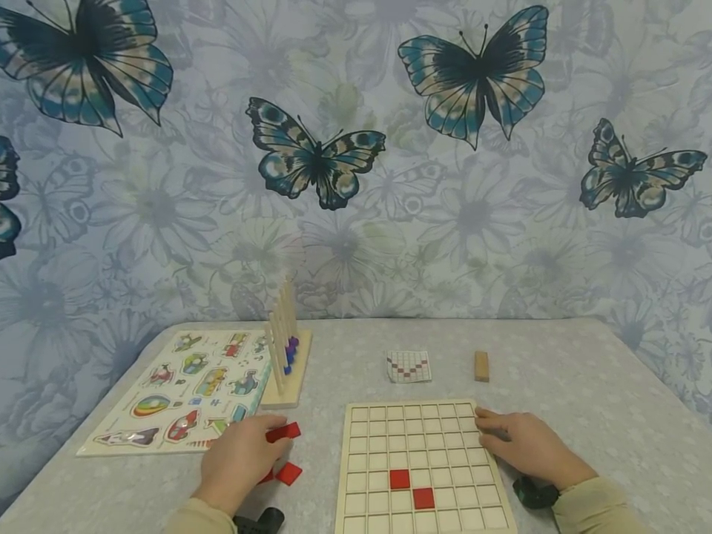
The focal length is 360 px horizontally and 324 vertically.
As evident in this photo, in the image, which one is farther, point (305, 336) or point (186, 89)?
point (305, 336)

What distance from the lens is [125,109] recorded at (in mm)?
635

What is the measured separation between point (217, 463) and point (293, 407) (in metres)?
0.18

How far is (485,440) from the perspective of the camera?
0.50 m

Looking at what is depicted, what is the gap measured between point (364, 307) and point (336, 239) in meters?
0.20

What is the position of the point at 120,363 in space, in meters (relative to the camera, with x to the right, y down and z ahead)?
(-0.433, 0.201, 0.742)

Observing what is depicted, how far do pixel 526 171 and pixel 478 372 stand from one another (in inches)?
17.10

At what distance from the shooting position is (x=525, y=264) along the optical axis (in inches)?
28.44

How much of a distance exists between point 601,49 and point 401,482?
0.79 meters

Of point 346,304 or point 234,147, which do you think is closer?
point 234,147

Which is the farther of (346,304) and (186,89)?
(346,304)

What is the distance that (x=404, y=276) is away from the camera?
752 millimetres

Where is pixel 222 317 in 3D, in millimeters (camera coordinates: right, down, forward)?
(-290, 125, 843)

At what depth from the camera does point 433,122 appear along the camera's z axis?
0.59 meters

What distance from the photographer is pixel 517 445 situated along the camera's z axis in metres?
0.45

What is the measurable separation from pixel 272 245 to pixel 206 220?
0.13 m

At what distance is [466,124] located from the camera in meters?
0.59

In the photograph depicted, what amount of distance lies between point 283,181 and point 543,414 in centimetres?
64.7

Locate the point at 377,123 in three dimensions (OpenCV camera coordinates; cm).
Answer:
(3.8, -27.8, 61.6)

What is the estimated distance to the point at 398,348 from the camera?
724 mm

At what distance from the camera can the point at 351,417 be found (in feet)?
1.91
